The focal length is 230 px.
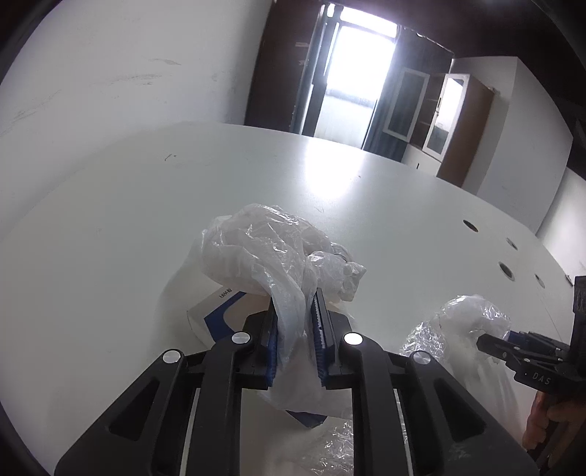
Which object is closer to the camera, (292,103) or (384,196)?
(384,196)

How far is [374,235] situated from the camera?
1.161 feet

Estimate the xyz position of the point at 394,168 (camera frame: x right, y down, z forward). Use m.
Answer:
(0.392, -0.293, 0.800)

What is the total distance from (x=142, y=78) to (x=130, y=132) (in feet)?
0.63

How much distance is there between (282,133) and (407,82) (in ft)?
8.65

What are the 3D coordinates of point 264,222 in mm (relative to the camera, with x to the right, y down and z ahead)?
(-18, -11, 131)

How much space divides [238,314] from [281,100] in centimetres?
218.1

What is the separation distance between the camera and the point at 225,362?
66mm

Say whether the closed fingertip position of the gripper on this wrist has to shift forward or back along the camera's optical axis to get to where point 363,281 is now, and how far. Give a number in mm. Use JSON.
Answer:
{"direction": "forward", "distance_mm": 133}

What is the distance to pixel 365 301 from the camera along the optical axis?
23.9cm

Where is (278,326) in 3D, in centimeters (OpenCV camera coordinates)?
(-0.8, 3.7, 9.5)

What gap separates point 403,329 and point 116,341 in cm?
28.6

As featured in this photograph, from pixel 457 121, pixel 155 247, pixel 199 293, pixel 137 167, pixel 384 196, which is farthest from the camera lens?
pixel 457 121

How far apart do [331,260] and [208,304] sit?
9.4 centimetres

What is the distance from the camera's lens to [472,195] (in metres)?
0.93

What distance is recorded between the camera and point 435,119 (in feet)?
6.39

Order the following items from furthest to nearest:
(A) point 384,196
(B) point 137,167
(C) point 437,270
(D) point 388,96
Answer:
(D) point 388,96
(A) point 384,196
(B) point 137,167
(C) point 437,270

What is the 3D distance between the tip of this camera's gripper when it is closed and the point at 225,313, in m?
0.05

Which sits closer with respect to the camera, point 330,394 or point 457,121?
point 330,394

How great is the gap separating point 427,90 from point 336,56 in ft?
4.40

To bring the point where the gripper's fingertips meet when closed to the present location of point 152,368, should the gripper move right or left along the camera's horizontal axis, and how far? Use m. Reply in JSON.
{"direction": "left", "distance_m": 0.050}

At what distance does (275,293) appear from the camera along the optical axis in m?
0.10

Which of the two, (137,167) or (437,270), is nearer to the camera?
(437,270)

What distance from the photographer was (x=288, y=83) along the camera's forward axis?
171.6 centimetres

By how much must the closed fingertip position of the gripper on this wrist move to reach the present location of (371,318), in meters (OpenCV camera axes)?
(0.081, 0.046, 0.091)

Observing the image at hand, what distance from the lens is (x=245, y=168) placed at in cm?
46.6

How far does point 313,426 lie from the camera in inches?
4.43
